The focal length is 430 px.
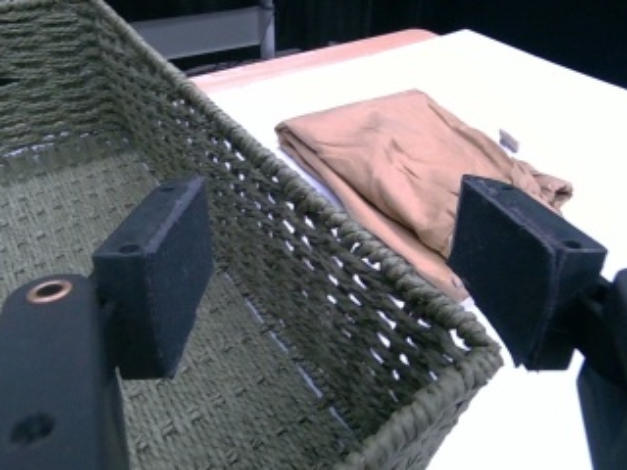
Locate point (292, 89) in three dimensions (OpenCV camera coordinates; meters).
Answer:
(-0.024, -0.168, 0.488)

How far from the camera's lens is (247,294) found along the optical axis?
0.257 metres

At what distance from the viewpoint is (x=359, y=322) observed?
0.155 m

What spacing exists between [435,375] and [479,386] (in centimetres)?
2.6

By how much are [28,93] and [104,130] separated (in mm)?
66

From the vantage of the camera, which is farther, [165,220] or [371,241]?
[371,241]

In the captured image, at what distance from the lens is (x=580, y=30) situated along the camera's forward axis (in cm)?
95.9

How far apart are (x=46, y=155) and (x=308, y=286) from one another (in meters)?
0.295

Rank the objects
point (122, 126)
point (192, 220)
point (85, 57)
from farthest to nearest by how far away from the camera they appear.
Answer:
point (122, 126)
point (85, 57)
point (192, 220)

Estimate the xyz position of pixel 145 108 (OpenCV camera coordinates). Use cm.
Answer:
(-11.3, -8.5, 28.3)

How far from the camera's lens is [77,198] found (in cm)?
31.5

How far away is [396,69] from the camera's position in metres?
0.549

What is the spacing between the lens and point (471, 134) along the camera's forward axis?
37.8 centimetres

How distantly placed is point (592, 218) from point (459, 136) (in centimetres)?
12.8

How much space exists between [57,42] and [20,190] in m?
0.118

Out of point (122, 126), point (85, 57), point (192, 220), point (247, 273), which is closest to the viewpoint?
point (192, 220)

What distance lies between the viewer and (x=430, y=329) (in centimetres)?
12.3

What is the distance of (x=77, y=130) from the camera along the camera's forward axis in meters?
0.365

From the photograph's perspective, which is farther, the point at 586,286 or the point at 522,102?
the point at 522,102

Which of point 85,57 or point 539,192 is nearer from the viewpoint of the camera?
point 539,192

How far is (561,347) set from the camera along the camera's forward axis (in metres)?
0.081

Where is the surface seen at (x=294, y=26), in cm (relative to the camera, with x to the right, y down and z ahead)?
(-9.0, -101.0, 204.1)

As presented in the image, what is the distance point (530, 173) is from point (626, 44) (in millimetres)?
822
